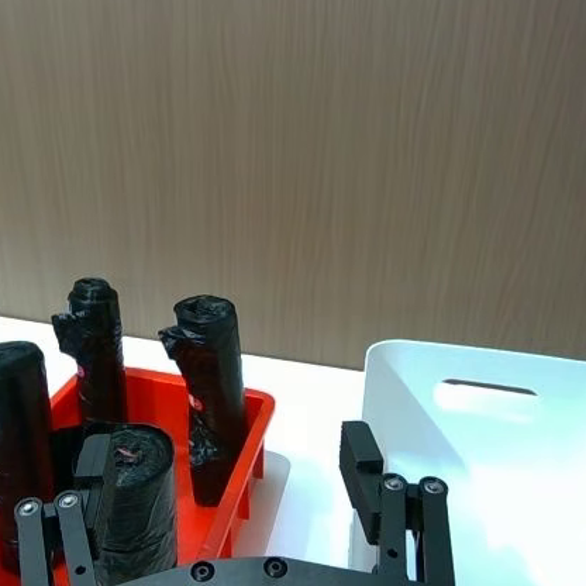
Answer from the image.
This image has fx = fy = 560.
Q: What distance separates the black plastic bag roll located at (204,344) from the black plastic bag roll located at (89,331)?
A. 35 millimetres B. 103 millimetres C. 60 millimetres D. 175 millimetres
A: B.
